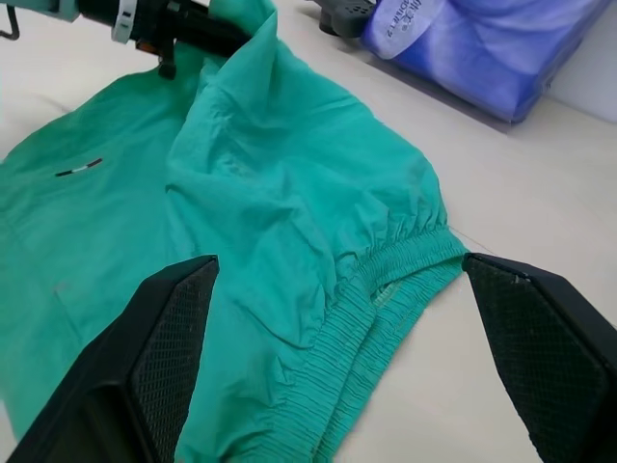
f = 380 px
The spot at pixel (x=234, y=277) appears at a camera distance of 25 cm.
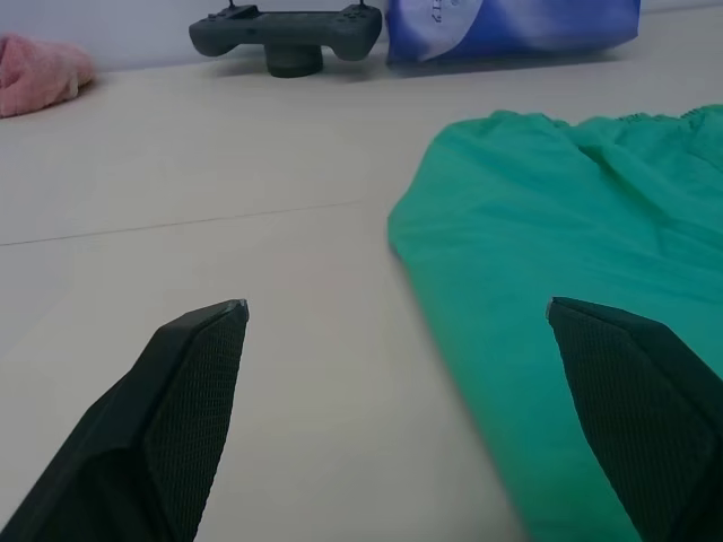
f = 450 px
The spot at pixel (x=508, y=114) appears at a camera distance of 31 cm.
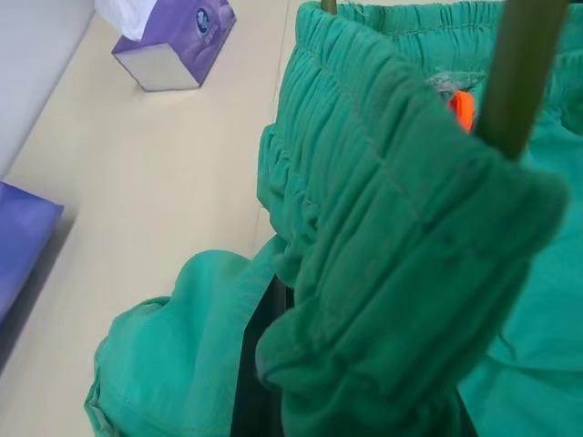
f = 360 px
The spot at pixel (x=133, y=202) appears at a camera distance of 35 cm.
